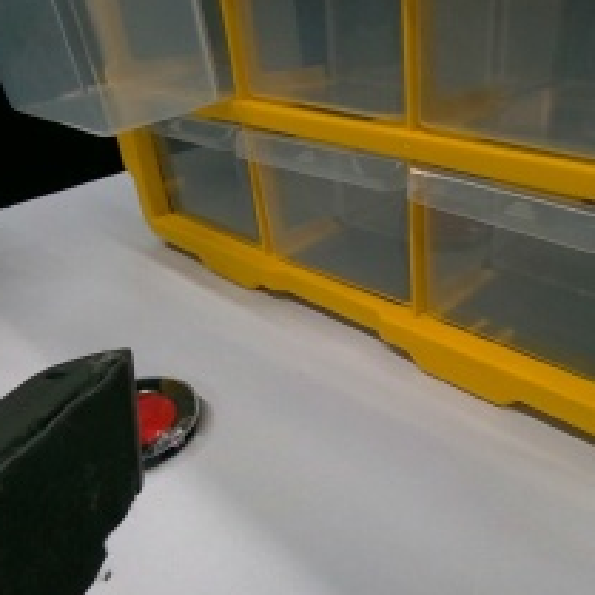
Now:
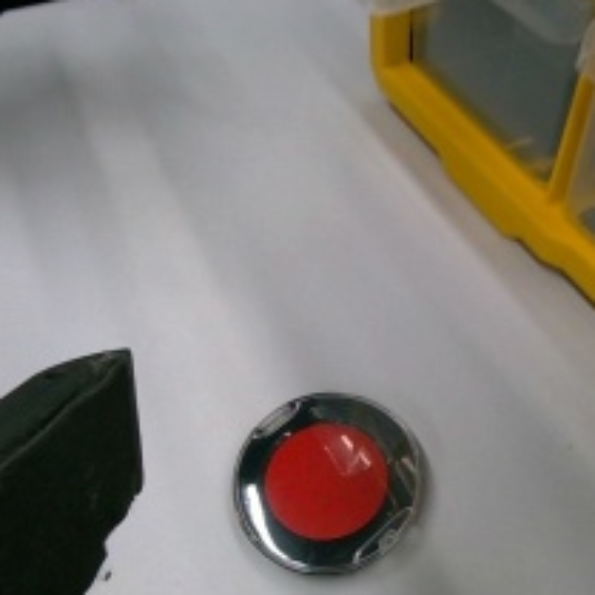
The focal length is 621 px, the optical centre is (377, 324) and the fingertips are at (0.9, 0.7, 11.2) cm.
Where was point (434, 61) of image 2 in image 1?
[188, 208]
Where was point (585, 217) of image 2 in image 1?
[293, 256]
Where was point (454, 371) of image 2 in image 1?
[225, 359]
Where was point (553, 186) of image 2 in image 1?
[265, 244]
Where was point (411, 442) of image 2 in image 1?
[193, 394]
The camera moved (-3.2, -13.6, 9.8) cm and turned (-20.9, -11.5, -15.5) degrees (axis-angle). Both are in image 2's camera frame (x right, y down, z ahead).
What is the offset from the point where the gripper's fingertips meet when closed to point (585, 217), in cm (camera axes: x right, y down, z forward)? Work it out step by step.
In image 1: (293, 256)
Lens distortion: small
With the camera's turn undone = (293, 256) rotated by (20.9, 11.5, 15.5) degrees = (473, 3)
Parallax in y = 3 − 217 = -214 px
Pixels from centre = 3 − 324 = -321 px
Depth = (focal length × move down − pixels from centre × move ahead) ÷ parallax = (621 × (-13.6) − (-321) × 9.8) ÷ (-214) = (-8445.6 − (-3145.8)) ÷ (-214) = -5299.8 ÷ (-214) = 24.8 cm
Right of the camera = (x − centre x) × depth ÷ focal length = (585 − 377) × 24.8 ÷ 621 = 8.3 cm
Down from the camera = (y − centre y) × depth ÷ focal length = (217 − 324) × 24.8 ÷ 621 = -4.3 cm
From the fingertips = (right, down, depth) − fingertips = (8.3, -4.3, 24.8) − (0.9, 0.7, 11.2) = (7.4, -5.0, 13.6) cm
Would the fingertips close on that exact spot? no
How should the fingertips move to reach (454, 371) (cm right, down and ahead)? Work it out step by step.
In image 1: (225, 359)
Lens distortion: small
With the camera's turn undone = (225, 359) rotated by (20.9, 11.5, 15.5) degrees = (375, 103)
Parallax in y = 103 − 371 = -268 px
Pixels from centre = 103 − 324 = -221 px
Depth = (focal length × move down − pixels from centre × move ahead) ÷ parallax = (621 × (-13.6) − (-221) × 9.8) ÷ (-268) = (-8445.6 − (-2165.8)) ÷ (-268) = -6279.8 ÷ (-268) = 23.4 cm
Right of the camera = (x − centre x) × depth ÷ focal length = (454 − 377) × 23.4 ÷ 621 = 2.9 cm
Down from the camera = (y − centre y) × depth ÷ focal length = (371 − 324) × 23.4 ÷ 621 = 1.8 cm
From the fingertips = (right, down, depth) − fingertips = (2.9, 1.8, 23.4) − (0.9, 0.7, 11.2) = (2.0, 1.1, 12.2) cm
Would the fingertips close on that exact spot? no
